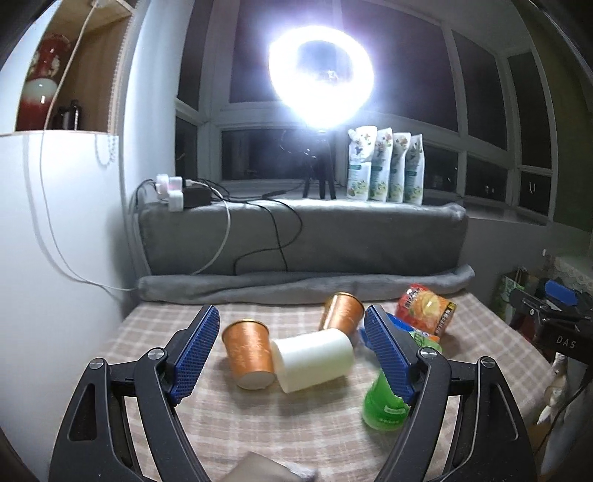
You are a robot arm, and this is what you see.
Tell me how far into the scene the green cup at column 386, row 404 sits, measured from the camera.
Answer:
17.9 cm
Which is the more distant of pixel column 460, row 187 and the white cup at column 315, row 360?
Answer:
pixel column 460, row 187
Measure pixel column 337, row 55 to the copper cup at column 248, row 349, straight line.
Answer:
69.2 cm
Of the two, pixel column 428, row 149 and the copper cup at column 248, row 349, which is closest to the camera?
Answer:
the copper cup at column 248, row 349
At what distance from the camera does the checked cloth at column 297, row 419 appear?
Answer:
21.9 cm
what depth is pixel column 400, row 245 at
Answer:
49.3 cm
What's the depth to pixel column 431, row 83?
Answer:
100.6 cm
